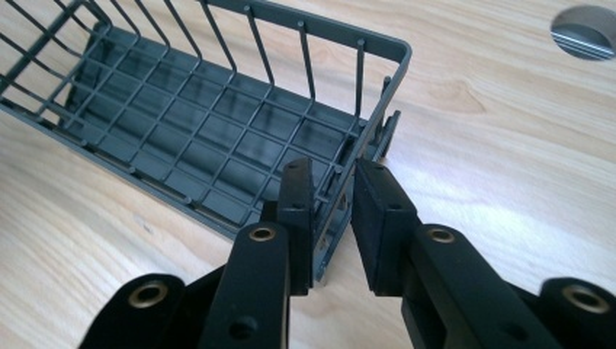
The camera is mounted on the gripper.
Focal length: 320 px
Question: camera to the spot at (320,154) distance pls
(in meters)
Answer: About 0.193 m.

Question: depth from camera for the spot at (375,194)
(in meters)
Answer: About 0.078 m.

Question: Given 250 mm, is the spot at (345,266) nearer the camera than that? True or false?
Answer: True.

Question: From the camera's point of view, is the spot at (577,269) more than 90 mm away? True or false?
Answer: True.

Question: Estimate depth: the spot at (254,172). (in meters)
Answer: About 0.193 m.

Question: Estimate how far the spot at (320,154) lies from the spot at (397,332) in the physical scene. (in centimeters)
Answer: About 11.0 cm.

